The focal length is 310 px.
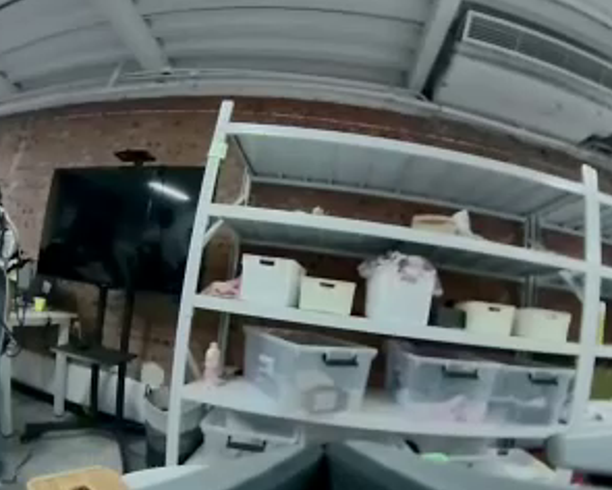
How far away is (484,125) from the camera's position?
201.5cm

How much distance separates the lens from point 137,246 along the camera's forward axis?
1.582 m

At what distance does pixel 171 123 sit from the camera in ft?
7.246

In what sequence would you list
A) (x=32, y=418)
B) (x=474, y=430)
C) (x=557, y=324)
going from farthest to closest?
(x=32, y=418)
(x=557, y=324)
(x=474, y=430)

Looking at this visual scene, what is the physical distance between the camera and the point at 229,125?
1469 mm

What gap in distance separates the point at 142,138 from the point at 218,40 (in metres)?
0.900

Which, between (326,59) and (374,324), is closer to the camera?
(374,324)

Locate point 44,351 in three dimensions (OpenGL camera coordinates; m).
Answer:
(-1.949, -0.722, -1.858)

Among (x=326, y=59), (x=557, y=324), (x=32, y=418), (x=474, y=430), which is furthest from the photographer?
(x=326, y=59)

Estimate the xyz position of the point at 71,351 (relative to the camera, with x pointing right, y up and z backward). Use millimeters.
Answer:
(-1255, -527, -1388)

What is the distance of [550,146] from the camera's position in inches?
76.75

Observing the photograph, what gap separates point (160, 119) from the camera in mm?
2224

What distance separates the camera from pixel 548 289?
1.813 meters

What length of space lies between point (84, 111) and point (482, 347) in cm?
347.7

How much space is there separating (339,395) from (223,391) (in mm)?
510

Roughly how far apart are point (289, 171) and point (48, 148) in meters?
2.124

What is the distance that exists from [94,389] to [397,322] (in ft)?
5.767

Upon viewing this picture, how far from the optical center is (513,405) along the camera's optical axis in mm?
1145

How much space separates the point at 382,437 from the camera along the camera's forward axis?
1.264 m

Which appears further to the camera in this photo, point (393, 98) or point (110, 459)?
point (393, 98)

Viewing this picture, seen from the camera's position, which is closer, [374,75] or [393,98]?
[393,98]

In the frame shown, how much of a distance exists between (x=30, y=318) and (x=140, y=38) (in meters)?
1.937

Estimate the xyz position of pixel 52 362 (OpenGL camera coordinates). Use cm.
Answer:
(-186.6, -79.2, -184.1)
